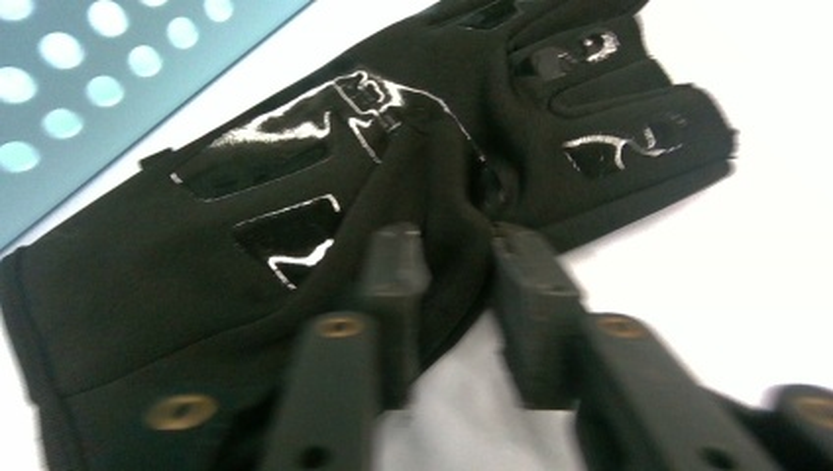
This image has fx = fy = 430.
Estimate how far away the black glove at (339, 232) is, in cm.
11.2
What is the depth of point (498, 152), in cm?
11.7
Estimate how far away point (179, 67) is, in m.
0.14
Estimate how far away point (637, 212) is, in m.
0.10
